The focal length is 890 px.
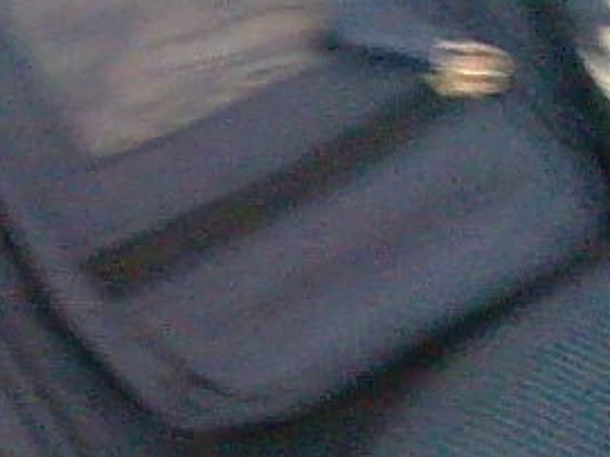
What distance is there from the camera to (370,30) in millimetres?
209

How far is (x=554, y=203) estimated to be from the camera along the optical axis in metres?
0.204

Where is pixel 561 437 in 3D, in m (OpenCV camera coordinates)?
(0.045, 0.038, 0.171)

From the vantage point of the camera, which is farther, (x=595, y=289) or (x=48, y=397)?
(x=595, y=289)

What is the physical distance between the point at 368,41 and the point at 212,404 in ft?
0.307

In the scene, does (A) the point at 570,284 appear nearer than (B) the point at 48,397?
No

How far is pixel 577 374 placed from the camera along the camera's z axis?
0.587 feet

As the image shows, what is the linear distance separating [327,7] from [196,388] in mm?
98

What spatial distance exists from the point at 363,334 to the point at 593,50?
0.102 metres

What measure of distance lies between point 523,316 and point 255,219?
5.6cm

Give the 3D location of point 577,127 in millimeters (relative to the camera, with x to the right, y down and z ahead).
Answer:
(62, -24, 220)

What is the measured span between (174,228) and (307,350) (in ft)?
0.113

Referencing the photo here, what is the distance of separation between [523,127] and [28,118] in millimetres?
109

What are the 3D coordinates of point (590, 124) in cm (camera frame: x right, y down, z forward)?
(6.6, -2.4, 22.3)

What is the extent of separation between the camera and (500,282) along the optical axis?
191mm

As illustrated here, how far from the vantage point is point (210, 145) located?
18.3cm

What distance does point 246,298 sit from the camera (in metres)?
0.170

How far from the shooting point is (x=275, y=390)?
0.535 feet

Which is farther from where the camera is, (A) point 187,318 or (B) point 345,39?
(B) point 345,39

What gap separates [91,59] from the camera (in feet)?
0.598

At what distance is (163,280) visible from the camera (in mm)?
166
